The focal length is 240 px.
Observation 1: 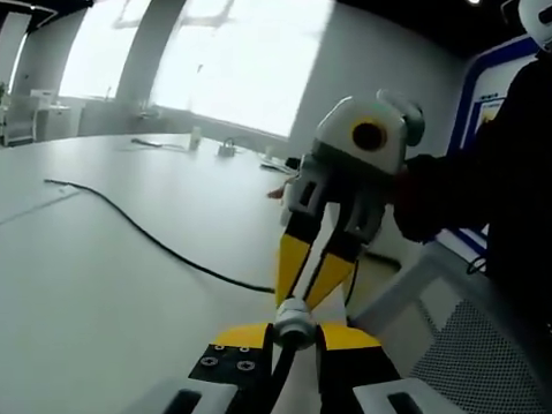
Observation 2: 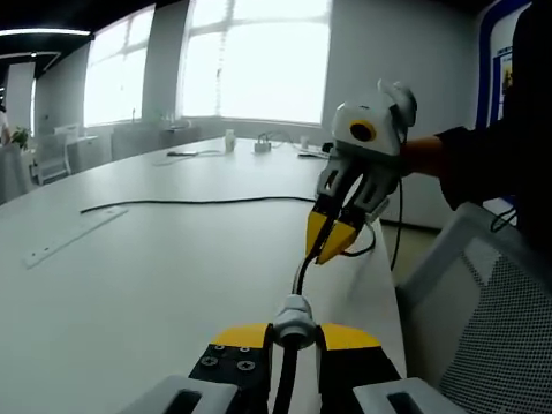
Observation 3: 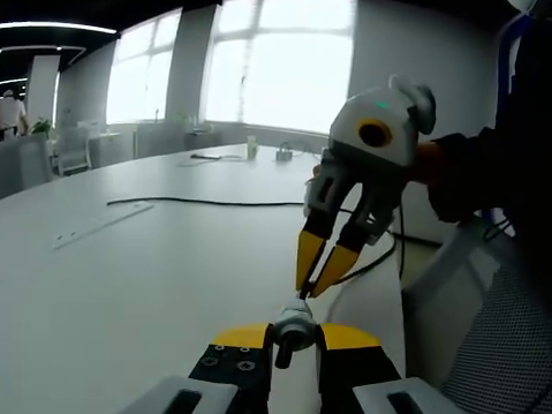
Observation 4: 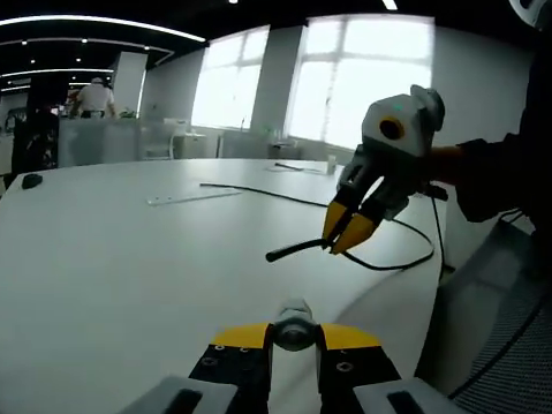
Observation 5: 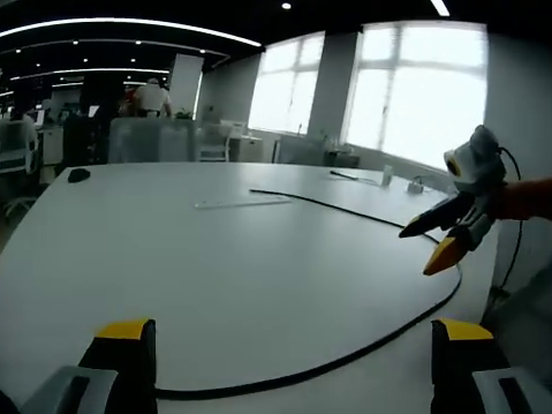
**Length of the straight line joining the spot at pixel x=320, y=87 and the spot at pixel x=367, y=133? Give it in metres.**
1.120 meters

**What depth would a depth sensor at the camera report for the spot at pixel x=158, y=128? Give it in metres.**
1.032 meters

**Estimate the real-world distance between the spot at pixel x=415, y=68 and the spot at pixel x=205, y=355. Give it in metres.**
3.028 meters

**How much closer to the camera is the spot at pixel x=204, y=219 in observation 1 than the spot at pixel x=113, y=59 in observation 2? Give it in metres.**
2.284 meters

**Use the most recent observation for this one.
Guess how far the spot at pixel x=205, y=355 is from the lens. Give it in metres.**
0.195 meters

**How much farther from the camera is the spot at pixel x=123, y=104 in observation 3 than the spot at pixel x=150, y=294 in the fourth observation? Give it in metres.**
3.155 meters

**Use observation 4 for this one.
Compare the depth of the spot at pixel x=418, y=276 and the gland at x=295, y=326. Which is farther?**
the spot at pixel x=418, y=276

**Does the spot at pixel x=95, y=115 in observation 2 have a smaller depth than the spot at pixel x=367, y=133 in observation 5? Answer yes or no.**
no

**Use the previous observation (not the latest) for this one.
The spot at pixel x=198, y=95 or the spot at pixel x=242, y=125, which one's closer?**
the spot at pixel x=242, y=125

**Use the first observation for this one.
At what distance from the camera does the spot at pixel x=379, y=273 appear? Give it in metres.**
2.069 meters

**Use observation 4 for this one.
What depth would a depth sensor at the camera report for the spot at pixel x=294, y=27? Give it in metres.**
2.851 meters

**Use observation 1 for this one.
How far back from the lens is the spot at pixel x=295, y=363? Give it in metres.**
0.217 meters

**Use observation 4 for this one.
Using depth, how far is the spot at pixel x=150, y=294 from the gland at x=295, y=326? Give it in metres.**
0.217 meters

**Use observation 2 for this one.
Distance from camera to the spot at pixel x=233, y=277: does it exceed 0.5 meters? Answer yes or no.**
no

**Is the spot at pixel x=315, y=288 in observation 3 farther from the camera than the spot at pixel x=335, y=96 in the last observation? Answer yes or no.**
no

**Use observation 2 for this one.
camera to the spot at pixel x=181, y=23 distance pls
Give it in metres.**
2.296 meters

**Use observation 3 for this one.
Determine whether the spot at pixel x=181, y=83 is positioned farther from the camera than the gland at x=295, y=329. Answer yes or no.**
yes

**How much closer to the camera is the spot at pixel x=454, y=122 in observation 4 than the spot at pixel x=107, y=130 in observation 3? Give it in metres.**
1.750 meters

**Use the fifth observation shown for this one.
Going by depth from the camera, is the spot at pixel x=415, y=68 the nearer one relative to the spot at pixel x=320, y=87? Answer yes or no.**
yes

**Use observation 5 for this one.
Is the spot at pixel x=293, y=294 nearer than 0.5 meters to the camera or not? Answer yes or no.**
yes

